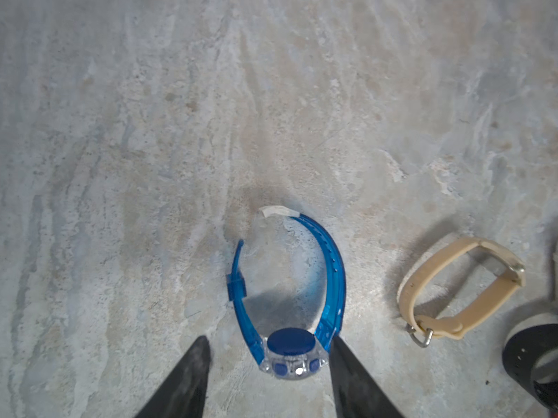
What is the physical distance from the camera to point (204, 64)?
0.14 meters

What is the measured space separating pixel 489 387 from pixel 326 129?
227 millimetres

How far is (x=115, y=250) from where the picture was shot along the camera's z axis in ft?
0.46

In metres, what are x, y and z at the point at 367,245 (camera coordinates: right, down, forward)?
(0.061, 0.024, 0.164)

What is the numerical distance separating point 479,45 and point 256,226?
0.618 ft

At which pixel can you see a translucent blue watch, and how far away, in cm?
(289,348), 13.1 cm

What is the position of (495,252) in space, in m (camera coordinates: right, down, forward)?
(0.132, 0.025, 0.148)

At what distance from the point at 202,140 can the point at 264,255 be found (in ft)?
0.26

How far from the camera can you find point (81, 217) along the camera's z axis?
137mm

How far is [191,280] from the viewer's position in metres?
0.15

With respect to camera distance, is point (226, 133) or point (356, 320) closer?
point (226, 133)

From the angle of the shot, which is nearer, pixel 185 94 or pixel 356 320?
pixel 185 94

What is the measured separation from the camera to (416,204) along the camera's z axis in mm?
167

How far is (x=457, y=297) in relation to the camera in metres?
0.18

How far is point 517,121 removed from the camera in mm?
173

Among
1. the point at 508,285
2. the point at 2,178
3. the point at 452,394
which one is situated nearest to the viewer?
the point at 2,178

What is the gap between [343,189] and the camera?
15.9 cm

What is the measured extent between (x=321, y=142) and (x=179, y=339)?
0.15 metres
